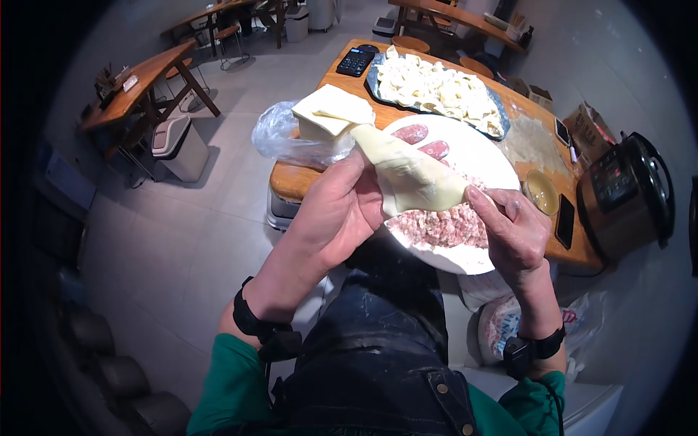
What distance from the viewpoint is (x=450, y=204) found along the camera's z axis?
17.1cm

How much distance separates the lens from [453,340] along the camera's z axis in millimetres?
1032

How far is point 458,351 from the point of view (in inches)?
39.39

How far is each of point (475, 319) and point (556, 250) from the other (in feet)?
2.456

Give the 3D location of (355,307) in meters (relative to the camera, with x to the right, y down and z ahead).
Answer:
(-0.025, 0.172, 0.459)

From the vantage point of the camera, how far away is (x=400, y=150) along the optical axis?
0.150m

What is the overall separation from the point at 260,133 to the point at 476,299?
3.663 feet

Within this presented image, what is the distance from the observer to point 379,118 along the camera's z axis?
46.4cm

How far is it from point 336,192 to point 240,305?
0.590ft

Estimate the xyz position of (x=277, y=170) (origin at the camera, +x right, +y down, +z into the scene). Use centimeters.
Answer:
(-17.0, -10.6, 38.6)

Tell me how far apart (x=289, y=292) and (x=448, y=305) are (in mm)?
1069

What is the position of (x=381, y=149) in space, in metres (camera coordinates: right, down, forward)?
(0.010, -0.054, 0.149)

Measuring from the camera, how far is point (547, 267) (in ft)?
0.638

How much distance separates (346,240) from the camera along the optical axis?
18.9 cm

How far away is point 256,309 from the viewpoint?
8.11 inches

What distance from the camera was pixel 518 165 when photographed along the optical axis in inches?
19.20
